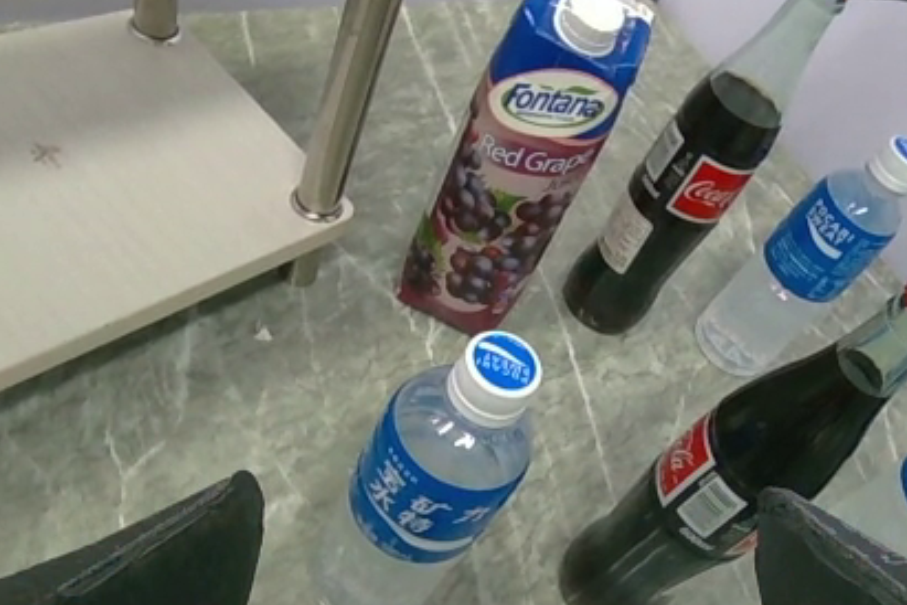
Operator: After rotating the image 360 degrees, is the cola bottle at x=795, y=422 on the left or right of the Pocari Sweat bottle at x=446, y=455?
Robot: Right.
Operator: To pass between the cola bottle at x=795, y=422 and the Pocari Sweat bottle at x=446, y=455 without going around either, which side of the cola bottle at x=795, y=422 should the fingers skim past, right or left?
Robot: Left.
